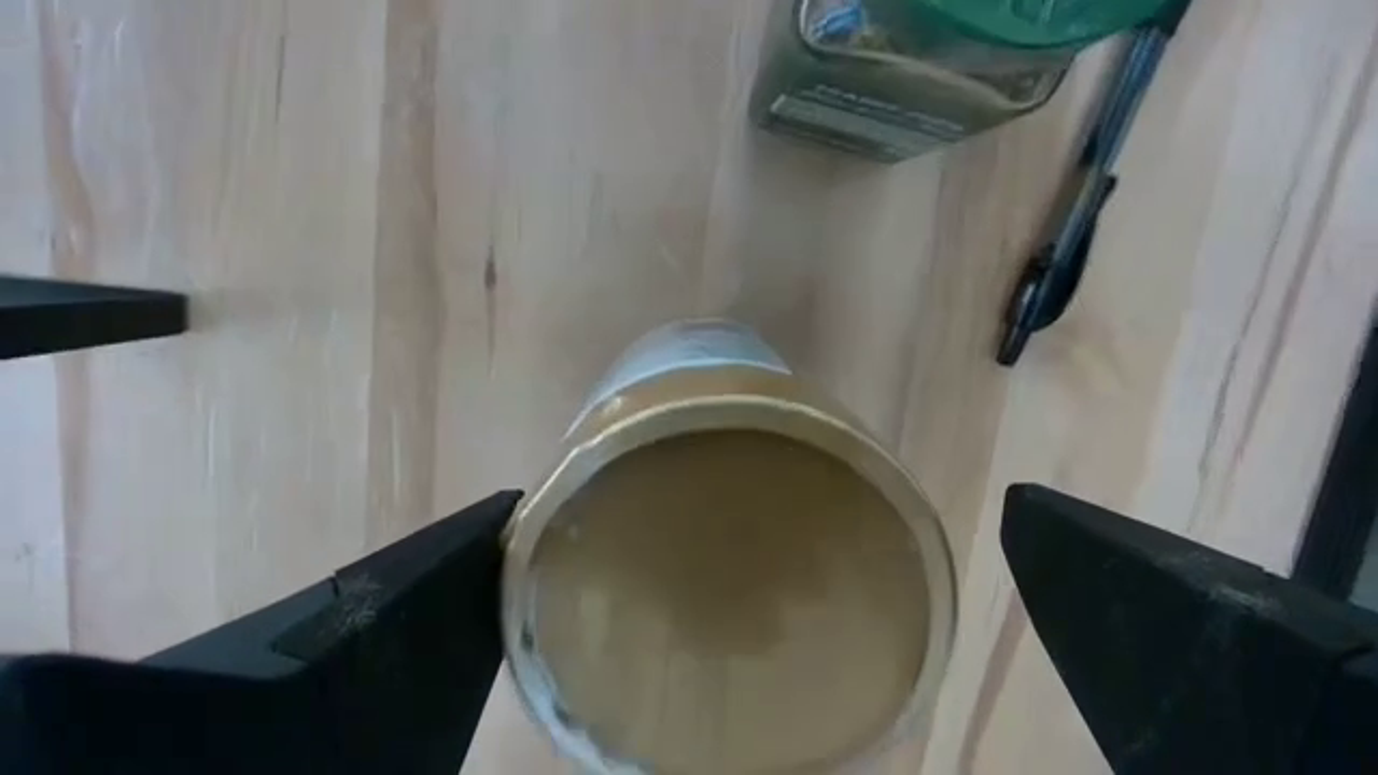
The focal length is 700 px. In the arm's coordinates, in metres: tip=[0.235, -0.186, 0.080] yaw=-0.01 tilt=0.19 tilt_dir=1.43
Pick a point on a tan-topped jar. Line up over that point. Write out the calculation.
Tan-topped jar: at (728, 610)
Where the gripper would land: (757, 514)
Gap right in the picture: about -0.006 m
Gap up in the picture: about -0.006 m
Picture right, in the arm's axes = (cos(yaw), sin(yaw)) = (cos(-0.01), sin(-0.01)) = (1.000, -0.010)
Picture up, in the arm's axes = (-sin(yaw), cos(yaw)) = (0.010, 1.000)
Move = gap right * picture right + gap up * picture up = -0.006 * (1.000, -0.010) + (-0.006) * (0.010, 1.000) = (-0.006, -0.006) m
Goal = tip + move = (0.235, -0.186) + (-0.006, -0.006) = (0.229, -0.192) m
Distance to move = sqrt((-0.006)^2 + (-0.006)^2) = 0.008 m
Lined up already (within 0.02 m)? 0.008 < 0.02, so yes
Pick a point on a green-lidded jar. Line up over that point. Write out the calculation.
Green-lidded jar: at (892, 76)
Where the gripper would land: (757, 514)
Gap right in the picture: about 0.020 m
Gap up in the picture: about 0.067 m
Picture right, in the arm's axes = (cos(yaw), sin(yaw)) = (cos(-0.01), sin(-0.01)) = (1.000, -0.010)
Picture up, in the arm's axes = (-sin(yaw), cos(yaw)) = (0.010, 1.000)
Move = gap right * picture right + gap up * picture up = 0.020 * (1.000, -0.010) + 0.067 * (0.010, 1.000) = (0.021, 0.067) m
Goal = tip + move = (0.235, -0.186) + (0.021, 0.067) = (0.256, -0.119) m
Distance to move = sqrt(0.021^2 + 0.067^2) = 0.070 m
Lined up already (within 0.02 m)? 0.070 >= 0.02, so no
